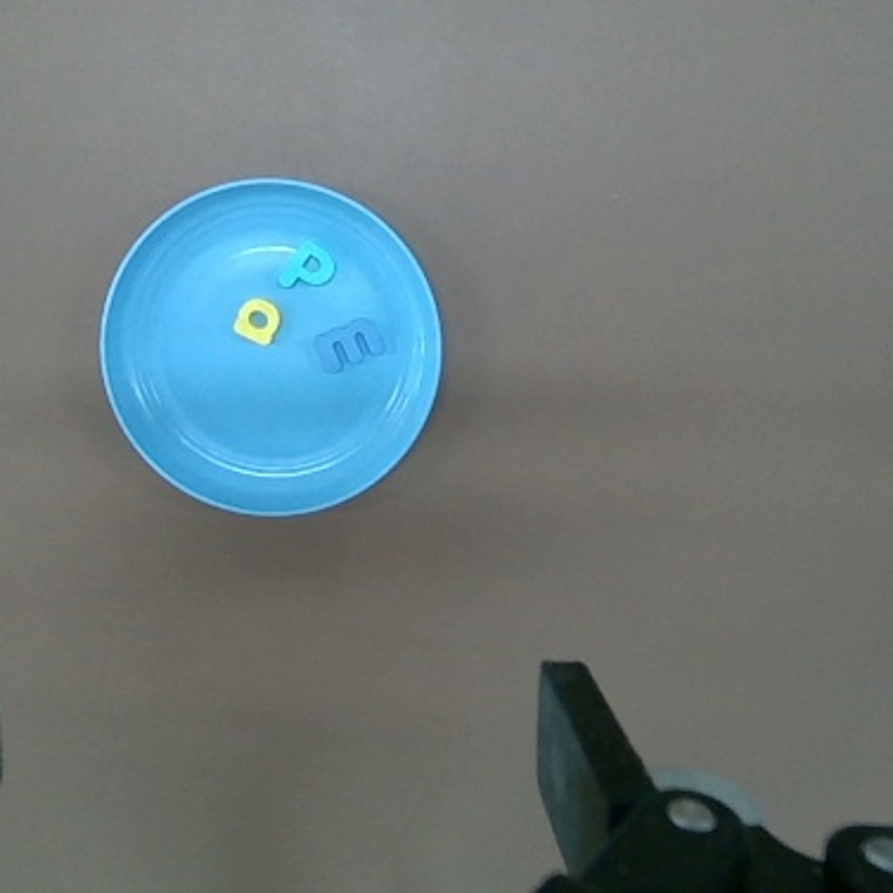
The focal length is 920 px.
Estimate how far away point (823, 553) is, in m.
0.568
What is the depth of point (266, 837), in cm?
60.2
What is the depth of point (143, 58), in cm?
53.4
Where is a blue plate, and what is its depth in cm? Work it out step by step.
Pixel: (271, 337)
Edge pixels: (103, 348), (439, 348)
Size in the image = 439 - 103 = 336 px
Real size ~ 19.5 cm
Distance from the camera = focal length * real size / size in the image = 920 * 19.5 / 336 = 53.4 cm
